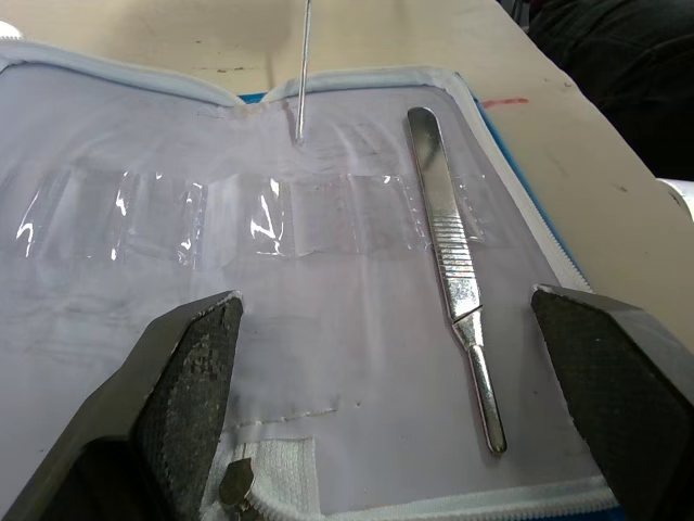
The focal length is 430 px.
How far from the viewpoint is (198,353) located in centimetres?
7.3

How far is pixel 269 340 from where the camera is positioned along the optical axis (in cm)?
9.6

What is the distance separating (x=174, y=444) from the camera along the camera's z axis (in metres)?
0.062

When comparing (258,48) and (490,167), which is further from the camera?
(258,48)

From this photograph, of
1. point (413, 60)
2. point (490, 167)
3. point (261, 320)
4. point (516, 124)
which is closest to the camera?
point (261, 320)

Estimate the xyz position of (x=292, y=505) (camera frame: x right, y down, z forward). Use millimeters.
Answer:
(-10, 43, 74)

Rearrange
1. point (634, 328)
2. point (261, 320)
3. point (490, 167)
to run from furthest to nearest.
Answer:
point (490, 167) → point (261, 320) → point (634, 328)

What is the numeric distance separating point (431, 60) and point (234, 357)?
0.167 m

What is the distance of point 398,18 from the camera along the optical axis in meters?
0.228

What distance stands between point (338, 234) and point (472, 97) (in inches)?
3.42

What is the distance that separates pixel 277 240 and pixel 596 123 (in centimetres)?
13.6

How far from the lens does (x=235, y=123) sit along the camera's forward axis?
144 millimetres

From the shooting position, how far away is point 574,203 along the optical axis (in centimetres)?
13.1

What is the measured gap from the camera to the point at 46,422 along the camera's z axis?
0.082m

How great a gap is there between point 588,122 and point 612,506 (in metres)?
0.141

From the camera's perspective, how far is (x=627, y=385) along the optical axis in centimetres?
6.7

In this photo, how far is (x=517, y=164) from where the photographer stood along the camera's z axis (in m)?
0.144

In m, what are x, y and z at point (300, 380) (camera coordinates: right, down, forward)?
(-0.010, 0.026, 0.091)

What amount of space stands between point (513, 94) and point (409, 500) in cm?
16.2

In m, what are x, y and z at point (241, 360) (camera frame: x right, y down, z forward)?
(-0.023, 0.022, 0.093)

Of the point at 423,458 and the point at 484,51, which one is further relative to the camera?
the point at 484,51

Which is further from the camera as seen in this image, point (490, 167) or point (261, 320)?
point (490, 167)

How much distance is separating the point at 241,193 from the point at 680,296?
11.9cm
